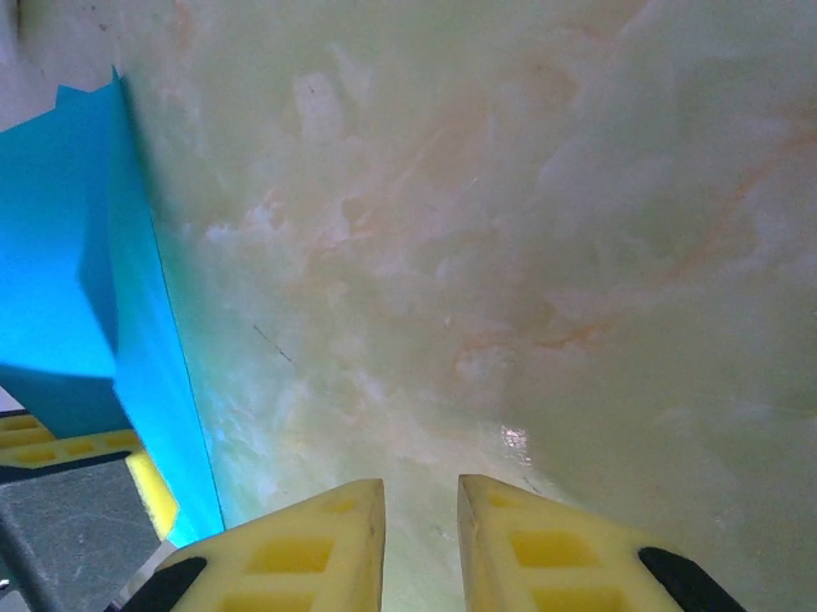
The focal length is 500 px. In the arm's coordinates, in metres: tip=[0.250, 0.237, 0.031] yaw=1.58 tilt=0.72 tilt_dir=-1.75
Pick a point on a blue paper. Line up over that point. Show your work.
Blue paper: at (92, 360)
Spot straight below the gripper: (479, 453)
Offset right in the picture ≈ -0.126 m
Offset up in the picture ≈ 0.000 m
Picture right, in the arm's axes = (cos(yaw), sin(yaw)) = (cos(1.58), sin(1.58)) = (-0.009, 1.000)
Picture up, in the arm's axes = (-sin(yaw), cos(yaw)) = (-1.000, -0.009)
Move = offset right · picture right + offset up · picture up = -0.126 · (-0.009, 1.000) + 0.000 · (-1.000, -0.009) = (0.001, -0.126) m
New position = tip + move = (0.250, 0.237) + (0.001, -0.126) = (0.251, 0.111) m
Length of the move = √(0.001² + (-0.126)²) = 0.126 m
Already lined up (within 0.02 m)? 0.126 ≥ 0.02, so no
